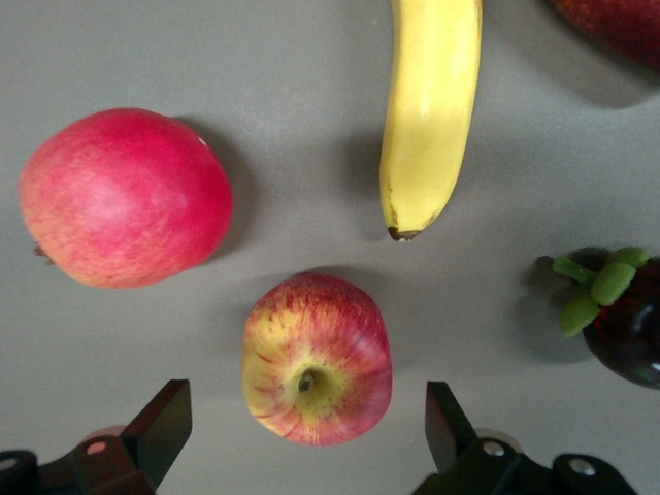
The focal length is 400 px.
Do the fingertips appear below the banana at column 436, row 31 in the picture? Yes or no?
yes
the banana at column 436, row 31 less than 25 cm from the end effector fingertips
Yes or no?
yes
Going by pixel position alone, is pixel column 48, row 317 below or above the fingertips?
above
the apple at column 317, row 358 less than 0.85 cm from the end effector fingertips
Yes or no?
no
